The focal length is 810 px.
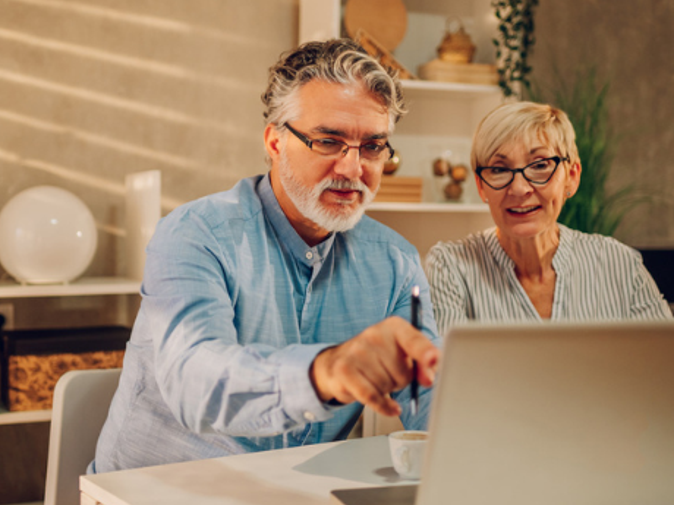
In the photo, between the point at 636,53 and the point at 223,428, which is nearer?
the point at 223,428

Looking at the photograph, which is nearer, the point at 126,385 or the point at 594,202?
the point at 126,385

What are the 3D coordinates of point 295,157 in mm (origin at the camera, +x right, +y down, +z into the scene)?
(-76, -172, 1465)

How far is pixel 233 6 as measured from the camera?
3.03 m

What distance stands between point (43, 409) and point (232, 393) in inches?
64.4

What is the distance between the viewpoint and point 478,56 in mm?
3281

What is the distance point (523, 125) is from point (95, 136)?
163cm

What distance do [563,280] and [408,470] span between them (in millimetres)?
892

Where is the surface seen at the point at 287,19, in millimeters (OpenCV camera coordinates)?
(-189, -897, 3120)

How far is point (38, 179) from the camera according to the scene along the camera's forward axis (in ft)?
9.07

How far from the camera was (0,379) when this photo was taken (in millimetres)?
2543

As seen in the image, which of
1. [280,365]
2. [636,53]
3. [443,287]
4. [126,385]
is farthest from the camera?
[636,53]

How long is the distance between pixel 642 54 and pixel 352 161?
2.72 m

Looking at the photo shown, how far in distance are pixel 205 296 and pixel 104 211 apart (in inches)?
70.3

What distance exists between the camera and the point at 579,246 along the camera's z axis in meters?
1.96

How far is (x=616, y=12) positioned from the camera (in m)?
3.67

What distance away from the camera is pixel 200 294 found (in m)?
1.23

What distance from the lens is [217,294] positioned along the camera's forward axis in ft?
4.14

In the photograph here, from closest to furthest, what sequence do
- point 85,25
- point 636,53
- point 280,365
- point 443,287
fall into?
point 280,365 → point 443,287 → point 85,25 → point 636,53

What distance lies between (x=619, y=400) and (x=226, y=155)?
2.45 m

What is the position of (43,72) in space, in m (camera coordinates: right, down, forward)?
(-1.02, -0.63, 2.76)

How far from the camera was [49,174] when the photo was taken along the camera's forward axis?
109 inches

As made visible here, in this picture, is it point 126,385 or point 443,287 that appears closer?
point 126,385
